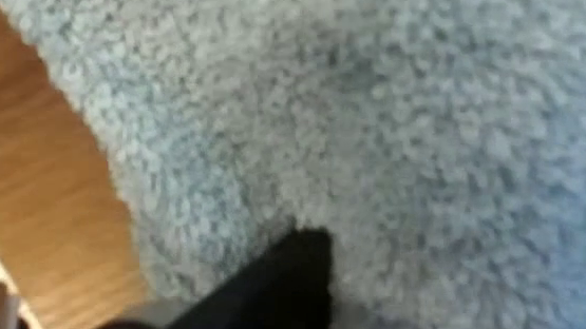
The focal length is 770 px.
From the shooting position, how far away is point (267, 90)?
13.1 cm

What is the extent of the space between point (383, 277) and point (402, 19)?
0.153ft

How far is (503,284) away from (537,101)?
0.106 ft

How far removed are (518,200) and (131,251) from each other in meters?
0.076

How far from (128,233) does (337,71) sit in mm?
56

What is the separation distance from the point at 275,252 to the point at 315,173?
17 mm

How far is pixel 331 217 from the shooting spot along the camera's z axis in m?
0.137

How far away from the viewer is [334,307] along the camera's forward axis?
141 mm

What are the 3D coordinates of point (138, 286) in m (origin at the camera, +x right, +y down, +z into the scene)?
(-0.030, 0.024, 0.158)

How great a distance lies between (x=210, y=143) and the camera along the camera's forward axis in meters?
0.139

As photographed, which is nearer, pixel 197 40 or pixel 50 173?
pixel 197 40

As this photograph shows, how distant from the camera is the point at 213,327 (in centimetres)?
10.8

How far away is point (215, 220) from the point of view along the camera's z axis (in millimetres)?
139

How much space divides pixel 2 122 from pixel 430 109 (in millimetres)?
83

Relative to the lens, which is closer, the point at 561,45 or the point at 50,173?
the point at 561,45

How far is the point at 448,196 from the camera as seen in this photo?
127 millimetres

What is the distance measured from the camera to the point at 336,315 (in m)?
0.141

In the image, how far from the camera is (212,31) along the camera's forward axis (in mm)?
129

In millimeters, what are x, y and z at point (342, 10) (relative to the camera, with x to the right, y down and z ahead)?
(8, -25, 121)

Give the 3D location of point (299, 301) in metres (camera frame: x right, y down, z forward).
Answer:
(0.001, 0.022, 0.127)
